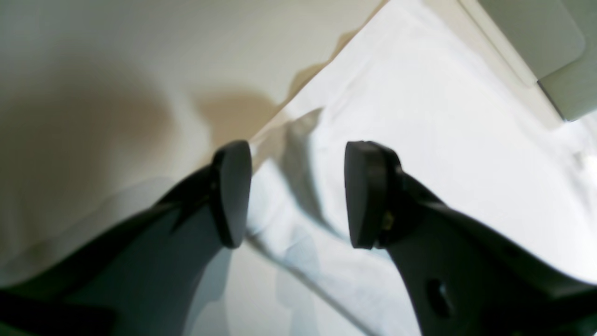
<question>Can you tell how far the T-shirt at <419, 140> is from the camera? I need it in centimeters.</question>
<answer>About 27.2 centimeters from the camera.</answer>
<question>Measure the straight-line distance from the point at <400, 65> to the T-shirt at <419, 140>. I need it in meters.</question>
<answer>0.100 meters or so.</answer>
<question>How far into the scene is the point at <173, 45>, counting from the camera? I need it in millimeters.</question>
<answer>About 197 millimeters.</answer>
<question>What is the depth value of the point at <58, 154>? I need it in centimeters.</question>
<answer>Roughly 14.6 centimeters from the viewpoint.</answer>
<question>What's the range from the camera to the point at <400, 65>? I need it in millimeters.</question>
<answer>About 305 millimeters from the camera.</answer>
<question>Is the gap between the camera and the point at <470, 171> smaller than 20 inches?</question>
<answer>yes</answer>
